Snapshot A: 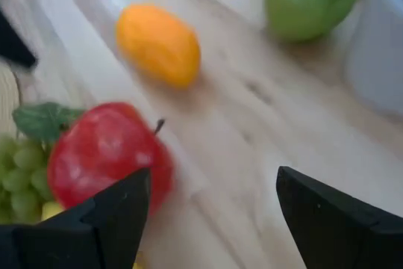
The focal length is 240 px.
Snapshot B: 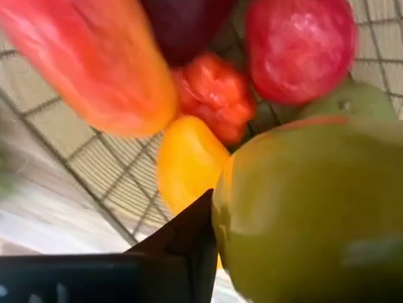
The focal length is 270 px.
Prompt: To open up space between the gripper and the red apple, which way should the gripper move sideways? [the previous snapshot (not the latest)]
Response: right

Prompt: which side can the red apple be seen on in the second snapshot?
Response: right

